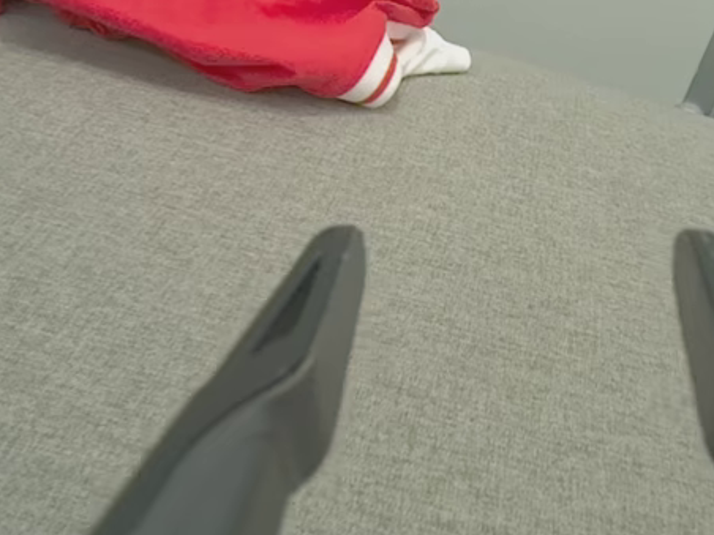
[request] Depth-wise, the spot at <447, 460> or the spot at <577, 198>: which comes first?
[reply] The spot at <447, 460>.
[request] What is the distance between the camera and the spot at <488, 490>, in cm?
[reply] 20.8 cm.
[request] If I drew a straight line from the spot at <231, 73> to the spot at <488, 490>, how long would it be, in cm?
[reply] 20.5 cm.
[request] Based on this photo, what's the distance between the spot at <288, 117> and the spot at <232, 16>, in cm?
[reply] 5.5 cm.
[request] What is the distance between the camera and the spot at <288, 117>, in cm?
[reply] 32.6 cm.
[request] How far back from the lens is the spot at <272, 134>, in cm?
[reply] 31.5 cm.
